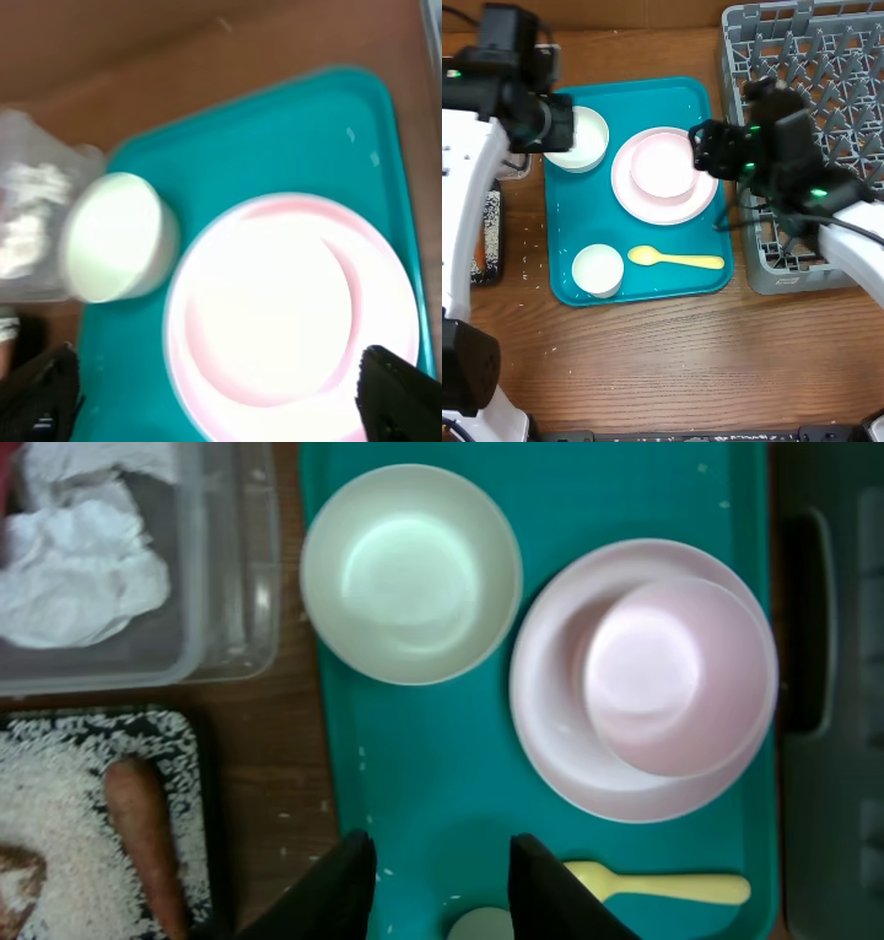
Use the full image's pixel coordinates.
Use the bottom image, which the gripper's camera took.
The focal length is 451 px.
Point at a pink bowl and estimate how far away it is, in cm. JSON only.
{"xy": [678, 669], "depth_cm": 31.5}
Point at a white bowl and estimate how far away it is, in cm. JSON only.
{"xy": [412, 574], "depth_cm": 28.9}
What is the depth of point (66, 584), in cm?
24.4
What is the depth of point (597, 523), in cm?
30.3
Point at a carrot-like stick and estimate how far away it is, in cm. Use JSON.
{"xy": [139, 830], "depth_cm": 26.0}
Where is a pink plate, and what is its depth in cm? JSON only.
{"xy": [554, 732], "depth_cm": 30.6}
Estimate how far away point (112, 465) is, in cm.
24.6
